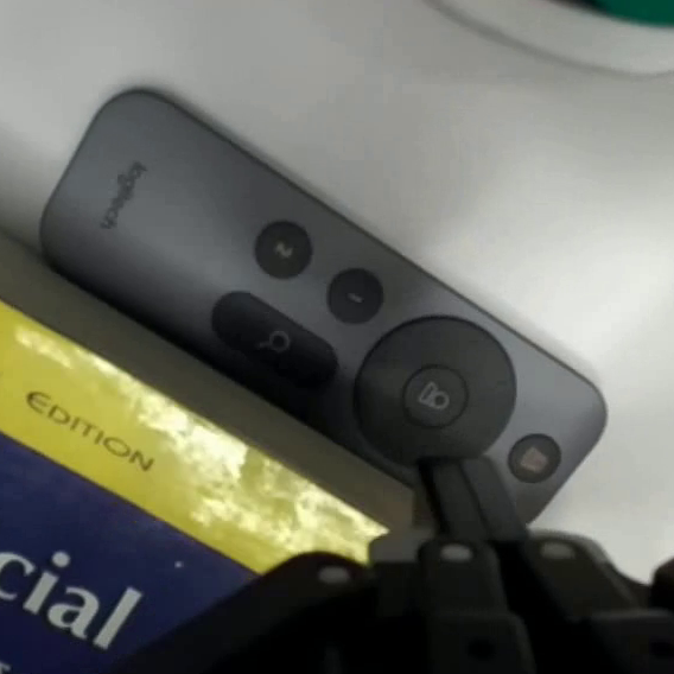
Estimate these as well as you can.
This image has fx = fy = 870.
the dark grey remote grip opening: 45 millimeters
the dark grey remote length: 140 millimeters
